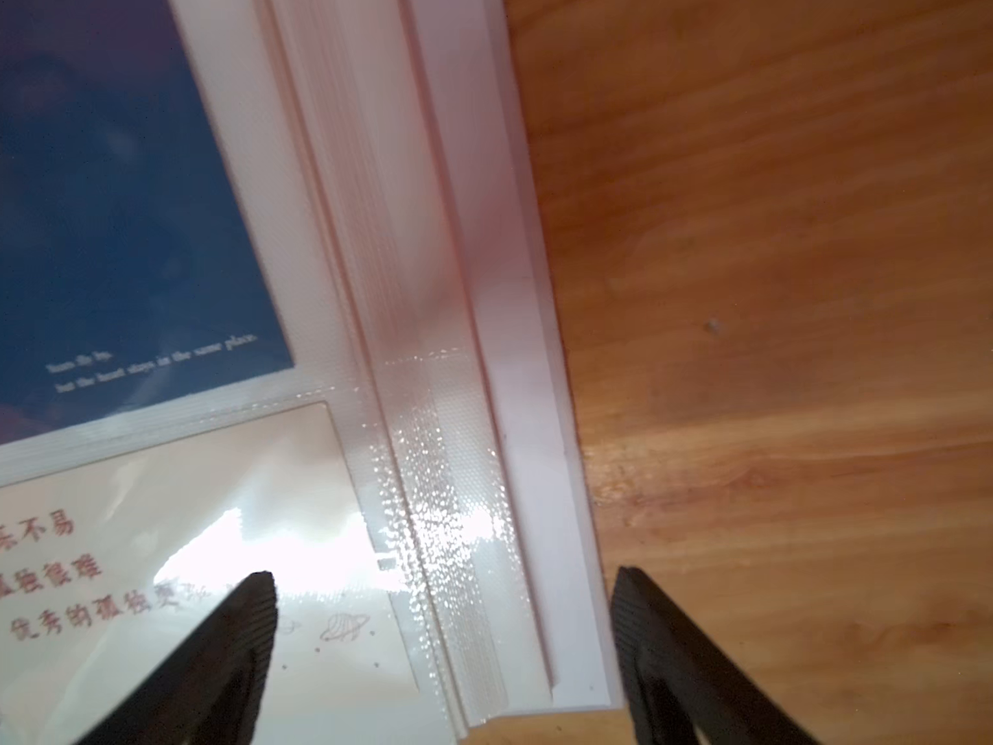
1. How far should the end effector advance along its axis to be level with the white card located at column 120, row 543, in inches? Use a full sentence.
The forward distance from the fingertips along the approach axis to the white card located at column 120, row 543 is 1.2 in.
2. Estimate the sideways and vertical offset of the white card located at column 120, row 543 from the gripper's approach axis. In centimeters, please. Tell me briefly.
Move 10.1 cm left and 2.1 cm down.
